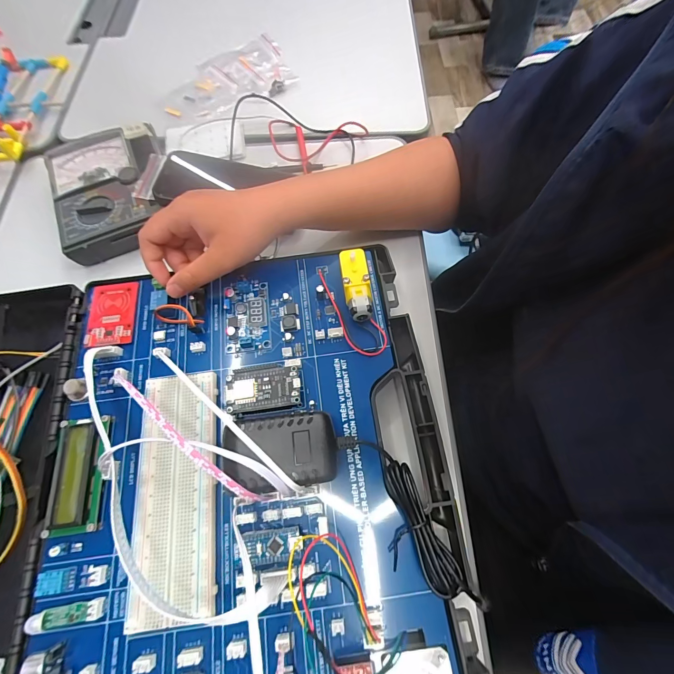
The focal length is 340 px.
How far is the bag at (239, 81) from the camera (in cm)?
47.2
